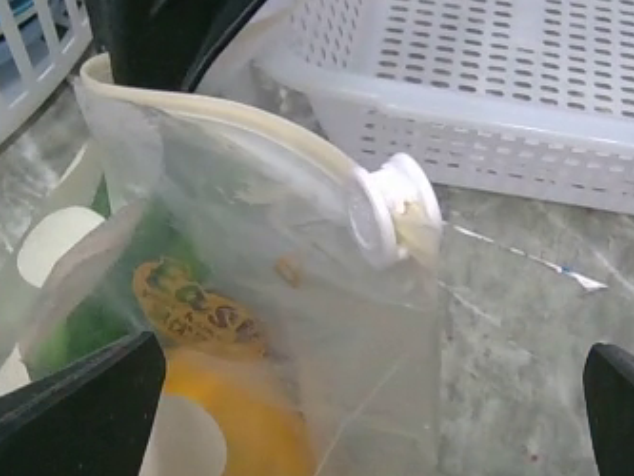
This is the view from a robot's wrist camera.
> Which lies at the greater depth: the spot at pixel (x=535, y=99) or the spot at pixel (x=101, y=456)?
spot at pixel (x=535, y=99)
> Which lies at the greater depth: the spot at pixel (x=223, y=71) or the spot at pixel (x=615, y=84)?
spot at pixel (x=615, y=84)
> Any idea how far the spot at pixel (x=48, y=109) is from the spot at pixel (x=10, y=54) in mm? Digits only.
55
> So how far away from us is the spot at pixel (x=10, y=54) in this picture in mm? Digits only.
375
